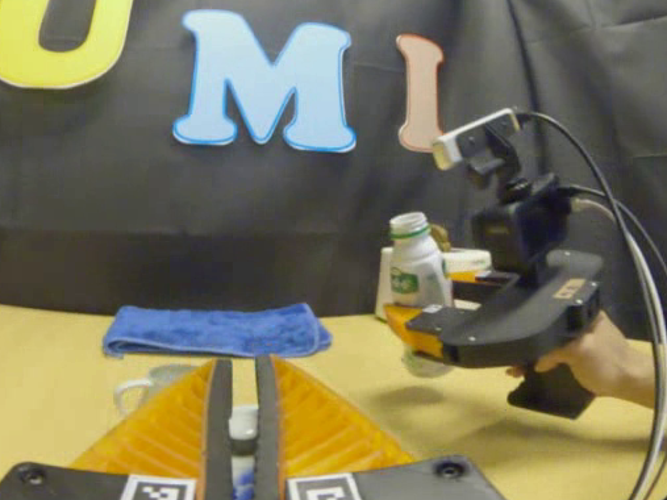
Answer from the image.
camera to the point at (462, 375) distance pls
No need to be exact.

55 centimeters

camera to the point at (415, 196) distance pls
No need to be exact.

92 centimeters

camera to the point at (501, 23) distance pls
No need to be exact.

97 centimeters

camera to the point at (336, 448) distance pls
No need to be exact.

9 centimeters

camera to the point at (420, 113) distance pls
No need to be exact.

91 centimeters

camera to the point at (109, 141) distance pls
No need to be exact.

67 centimeters

Depth of the point at (261, 87) from the viewer? No need to be exact.

77 centimeters

How far is it from the point at (415, 196) over to the point at (462, 375)? No need to be exact.

49 centimeters

